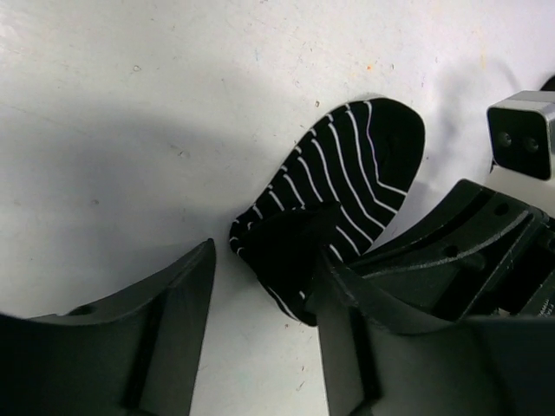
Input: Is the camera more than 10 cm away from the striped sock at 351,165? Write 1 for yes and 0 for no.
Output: 1
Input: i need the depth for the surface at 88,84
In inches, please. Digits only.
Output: 4.3
